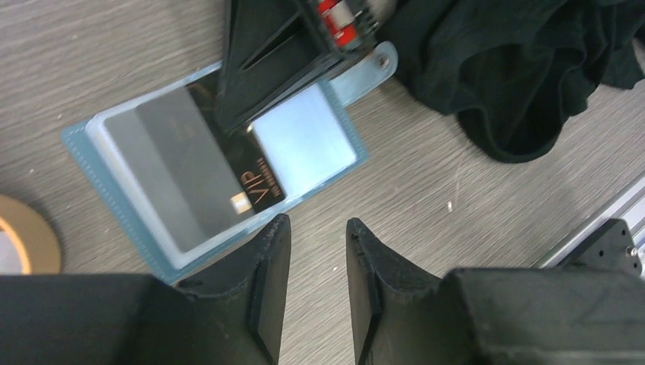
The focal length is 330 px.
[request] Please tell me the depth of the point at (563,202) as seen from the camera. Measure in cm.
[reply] 32 centimeters
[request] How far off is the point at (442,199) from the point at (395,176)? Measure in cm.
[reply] 5 centimeters
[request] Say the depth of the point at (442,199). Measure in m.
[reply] 0.27 meters
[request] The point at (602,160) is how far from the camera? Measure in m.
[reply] 0.34 meters
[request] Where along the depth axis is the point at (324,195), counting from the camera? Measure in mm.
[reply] 235 millimeters
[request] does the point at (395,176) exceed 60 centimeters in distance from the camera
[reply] No
